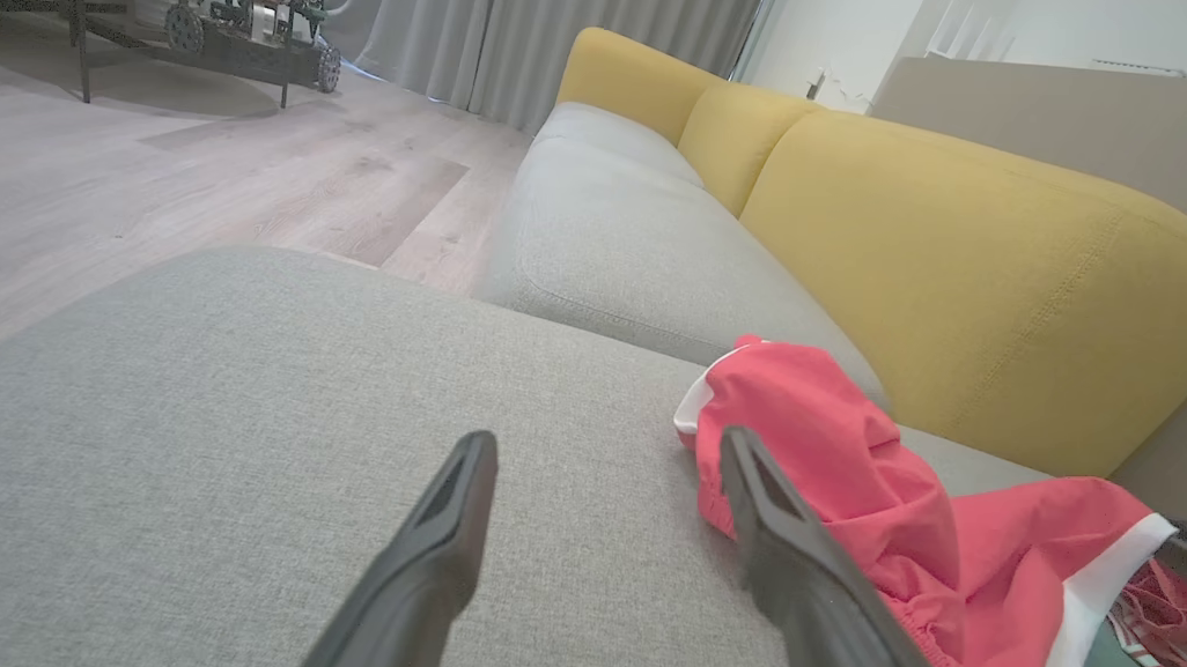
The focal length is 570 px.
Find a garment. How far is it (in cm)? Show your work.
Pixel: (997, 567)
Edges: (722, 358), (1090, 646)
Size in pixels = √((1090 − 722)² + (646 − 358)²) = 467 px
Real size ≈ 25.1 cm
Distance from the camera = focal length × real size ÷ size in pixels = 570 × 25.1 ÷ 467 = 30.6 cm
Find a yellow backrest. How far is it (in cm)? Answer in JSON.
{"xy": [1033, 295], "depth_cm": 66.3}
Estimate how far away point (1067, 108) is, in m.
1.04
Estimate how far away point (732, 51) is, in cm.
338.7
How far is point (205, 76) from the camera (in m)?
2.13
